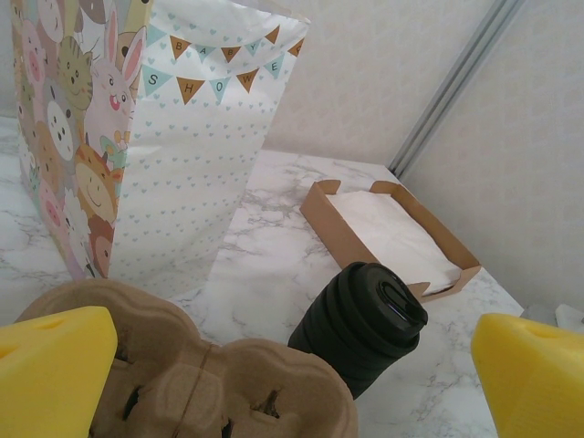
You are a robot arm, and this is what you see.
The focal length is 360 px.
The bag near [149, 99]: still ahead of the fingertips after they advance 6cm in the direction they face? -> Yes.
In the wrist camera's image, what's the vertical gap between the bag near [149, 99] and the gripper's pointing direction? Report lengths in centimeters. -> Up by 3.3cm.
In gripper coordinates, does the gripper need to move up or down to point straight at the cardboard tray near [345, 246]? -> Down.
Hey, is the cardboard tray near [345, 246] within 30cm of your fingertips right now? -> No.
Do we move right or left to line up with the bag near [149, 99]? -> Left.
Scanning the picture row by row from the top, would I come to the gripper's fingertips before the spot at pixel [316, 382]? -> Yes.
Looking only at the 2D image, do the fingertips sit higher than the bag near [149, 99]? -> No.
